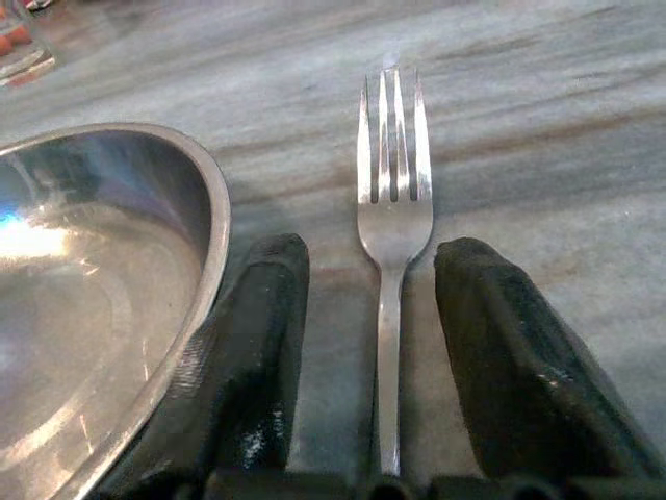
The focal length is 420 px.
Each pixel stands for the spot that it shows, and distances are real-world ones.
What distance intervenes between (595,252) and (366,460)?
0.08 m

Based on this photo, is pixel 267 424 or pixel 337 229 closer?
pixel 267 424

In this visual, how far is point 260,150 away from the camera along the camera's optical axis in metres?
0.17

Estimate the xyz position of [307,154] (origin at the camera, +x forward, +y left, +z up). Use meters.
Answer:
(0.165, 0.010, 0.035)

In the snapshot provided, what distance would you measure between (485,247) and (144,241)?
4.36 inches

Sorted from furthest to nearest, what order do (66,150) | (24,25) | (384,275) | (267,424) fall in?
(24,25)
(66,150)
(384,275)
(267,424)

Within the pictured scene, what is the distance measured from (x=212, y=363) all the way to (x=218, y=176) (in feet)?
0.22

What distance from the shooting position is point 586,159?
0.13 metres

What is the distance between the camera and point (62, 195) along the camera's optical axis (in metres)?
0.15

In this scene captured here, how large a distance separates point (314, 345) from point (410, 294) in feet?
0.09

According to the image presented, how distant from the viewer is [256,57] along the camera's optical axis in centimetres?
25.0

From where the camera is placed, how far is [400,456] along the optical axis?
0.08 meters

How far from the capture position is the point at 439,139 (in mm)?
153

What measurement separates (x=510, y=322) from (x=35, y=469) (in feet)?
0.37

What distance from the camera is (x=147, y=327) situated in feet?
0.40

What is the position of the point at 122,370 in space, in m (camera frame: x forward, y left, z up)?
(0.114, 0.057, -0.034)

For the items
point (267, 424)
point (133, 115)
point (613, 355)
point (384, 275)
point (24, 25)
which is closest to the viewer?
point (267, 424)

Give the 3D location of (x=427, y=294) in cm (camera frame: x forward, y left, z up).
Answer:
(10.9, -2.4, -1.3)

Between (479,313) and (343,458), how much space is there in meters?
0.04

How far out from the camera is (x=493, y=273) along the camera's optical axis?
8.1cm

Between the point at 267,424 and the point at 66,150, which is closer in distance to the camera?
the point at 267,424

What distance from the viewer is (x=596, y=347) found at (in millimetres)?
90

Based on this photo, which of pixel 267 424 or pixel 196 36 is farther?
pixel 196 36
